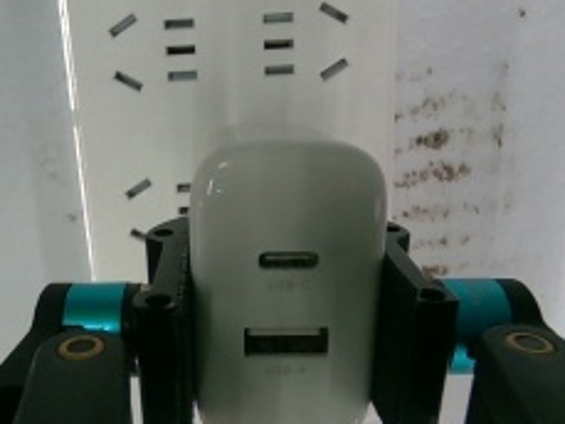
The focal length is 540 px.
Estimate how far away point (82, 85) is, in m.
0.140
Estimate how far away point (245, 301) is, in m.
0.089
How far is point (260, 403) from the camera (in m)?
0.094
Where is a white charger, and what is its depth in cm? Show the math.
Location: (287, 193)
Opposite edges: (196, 287), (378, 287)
Size in the image = 378 − 196 = 182 px
Physical size ≈ 3.1 cm
Distance from the camera = focal length × physical size / size in the image = 540 × 3.1 / 182 = 9.2 cm
